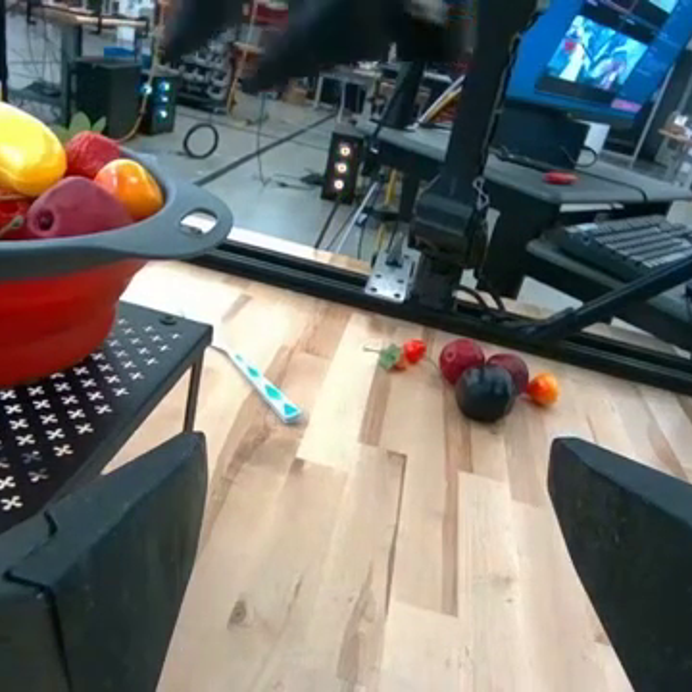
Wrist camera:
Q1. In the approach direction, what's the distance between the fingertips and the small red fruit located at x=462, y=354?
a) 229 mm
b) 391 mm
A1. b) 391 mm

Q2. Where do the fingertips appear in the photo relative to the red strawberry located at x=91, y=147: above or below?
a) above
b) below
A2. b) below

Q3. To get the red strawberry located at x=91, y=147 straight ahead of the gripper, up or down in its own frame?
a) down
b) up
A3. b) up

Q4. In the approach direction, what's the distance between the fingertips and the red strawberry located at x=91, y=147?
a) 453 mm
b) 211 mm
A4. b) 211 mm

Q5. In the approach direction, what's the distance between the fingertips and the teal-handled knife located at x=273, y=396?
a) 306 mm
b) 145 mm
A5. a) 306 mm

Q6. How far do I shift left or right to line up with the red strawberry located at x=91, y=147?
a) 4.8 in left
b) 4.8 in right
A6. a) 4.8 in left

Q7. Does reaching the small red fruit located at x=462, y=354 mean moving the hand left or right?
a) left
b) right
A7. b) right

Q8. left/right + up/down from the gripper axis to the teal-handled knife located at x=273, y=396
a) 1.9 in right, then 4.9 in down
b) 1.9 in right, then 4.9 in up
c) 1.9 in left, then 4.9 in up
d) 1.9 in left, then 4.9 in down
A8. d) 1.9 in left, then 4.9 in down

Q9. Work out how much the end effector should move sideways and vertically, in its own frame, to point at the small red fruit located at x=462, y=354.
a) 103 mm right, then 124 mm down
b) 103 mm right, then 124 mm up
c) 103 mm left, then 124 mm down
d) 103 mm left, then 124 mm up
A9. a) 103 mm right, then 124 mm down

